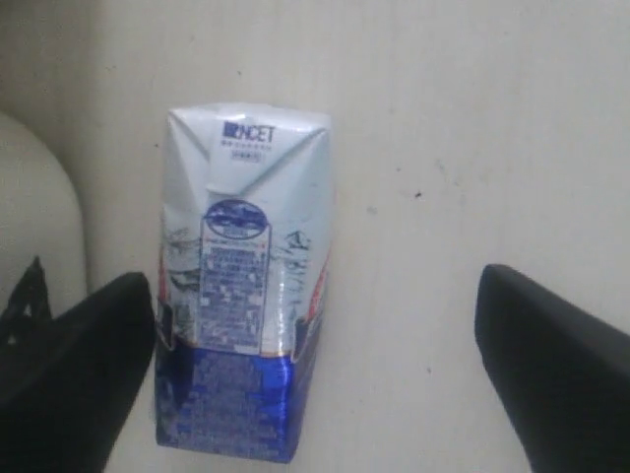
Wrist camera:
Input: what in-plane offset gets the end effector aligned with the blue-white milk carton @ (x=244, y=296) in the wrist cam view
I need it in m.
Output: left 0.020 m, up 0.006 m
Input: Estimate how far from the lens the blue-white milk carton @ (x=244, y=296) is. I need it in m.
Output: 0.129 m
